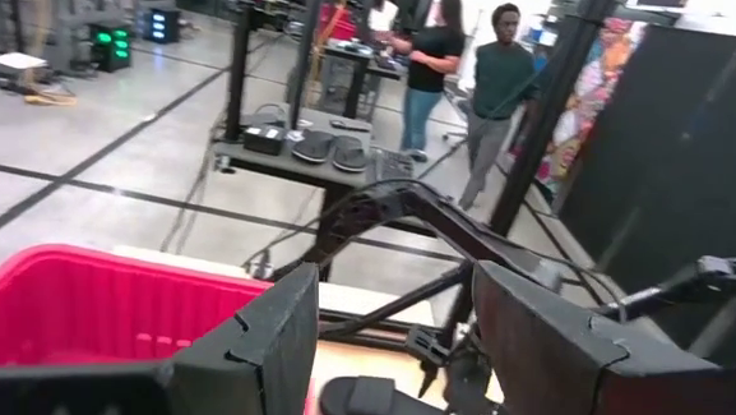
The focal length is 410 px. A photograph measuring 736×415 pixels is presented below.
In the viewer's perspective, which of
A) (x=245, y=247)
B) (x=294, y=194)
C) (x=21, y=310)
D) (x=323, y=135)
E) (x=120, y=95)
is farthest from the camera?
(x=120, y=95)

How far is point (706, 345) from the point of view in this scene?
228.8 cm

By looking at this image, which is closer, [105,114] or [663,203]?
[663,203]

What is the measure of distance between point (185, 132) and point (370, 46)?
5.834 ft

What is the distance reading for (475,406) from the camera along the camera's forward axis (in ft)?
1.75

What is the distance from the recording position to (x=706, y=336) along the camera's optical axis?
2295mm

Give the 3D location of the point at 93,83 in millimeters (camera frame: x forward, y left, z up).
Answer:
(3909, 2669, 1203)

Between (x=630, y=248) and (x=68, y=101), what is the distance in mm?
4598

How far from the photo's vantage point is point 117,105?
3.62 meters

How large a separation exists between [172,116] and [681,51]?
399.1 centimetres

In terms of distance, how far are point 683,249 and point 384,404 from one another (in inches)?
102.43

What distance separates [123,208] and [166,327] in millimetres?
2093

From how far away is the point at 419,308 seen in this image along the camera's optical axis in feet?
3.30

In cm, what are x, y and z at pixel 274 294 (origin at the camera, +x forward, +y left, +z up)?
(8.3, 1.9, -1.7)

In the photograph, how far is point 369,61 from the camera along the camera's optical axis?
344.5cm

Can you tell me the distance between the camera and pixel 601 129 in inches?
132.76

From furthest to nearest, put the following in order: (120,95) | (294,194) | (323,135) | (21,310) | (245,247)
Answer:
(120,95) → (294,194) → (245,247) → (323,135) → (21,310)

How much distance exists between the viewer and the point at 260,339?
64 mm

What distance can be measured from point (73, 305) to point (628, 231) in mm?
3258

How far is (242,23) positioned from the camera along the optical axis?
1101 millimetres

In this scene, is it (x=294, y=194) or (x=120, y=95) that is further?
(x=120, y=95)

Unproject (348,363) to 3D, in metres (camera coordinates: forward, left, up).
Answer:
(0.814, 0.038, -0.306)
